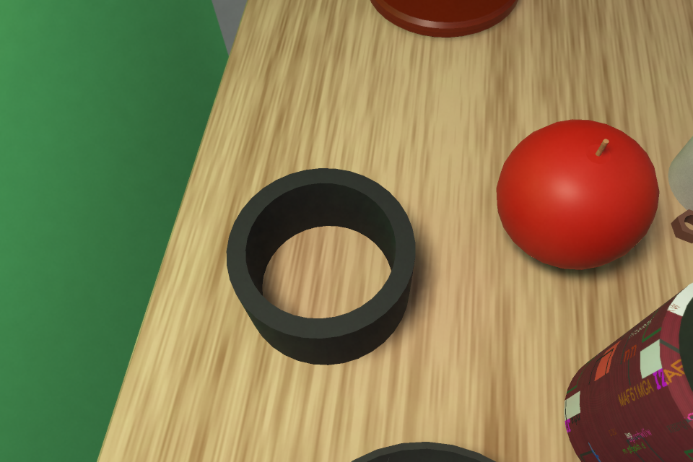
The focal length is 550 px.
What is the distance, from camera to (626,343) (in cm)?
21.8

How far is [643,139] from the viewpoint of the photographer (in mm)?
358

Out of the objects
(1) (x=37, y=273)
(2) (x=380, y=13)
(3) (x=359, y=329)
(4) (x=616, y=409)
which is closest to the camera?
(4) (x=616, y=409)

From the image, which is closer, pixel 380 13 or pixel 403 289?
pixel 403 289

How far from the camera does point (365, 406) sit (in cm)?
28.6

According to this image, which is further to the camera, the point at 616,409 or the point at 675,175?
the point at 675,175

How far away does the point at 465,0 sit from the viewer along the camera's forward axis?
407 millimetres

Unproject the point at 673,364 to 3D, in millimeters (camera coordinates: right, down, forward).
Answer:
(106, 43, 179)

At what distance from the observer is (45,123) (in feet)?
1.449

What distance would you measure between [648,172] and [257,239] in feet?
0.657

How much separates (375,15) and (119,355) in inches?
17.41

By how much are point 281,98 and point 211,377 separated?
0.197 meters

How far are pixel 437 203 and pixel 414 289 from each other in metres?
0.060

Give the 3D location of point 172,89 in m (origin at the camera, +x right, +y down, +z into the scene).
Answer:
(-0.209, -0.170, 0.664)

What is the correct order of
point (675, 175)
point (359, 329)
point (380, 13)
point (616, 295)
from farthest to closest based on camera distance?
point (380, 13)
point (675, 175)
point (616, 295)
point (359, 329)

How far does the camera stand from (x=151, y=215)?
642 mm

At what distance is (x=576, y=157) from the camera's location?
266mm

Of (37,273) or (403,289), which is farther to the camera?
(37,273)

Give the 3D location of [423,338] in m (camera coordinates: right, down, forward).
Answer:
(0.042, 0.059, 0.302)

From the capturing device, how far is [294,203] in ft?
1.005

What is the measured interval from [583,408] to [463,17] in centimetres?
27.9

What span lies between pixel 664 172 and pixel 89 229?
47.6cm

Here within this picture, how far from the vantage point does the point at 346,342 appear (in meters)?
0.267
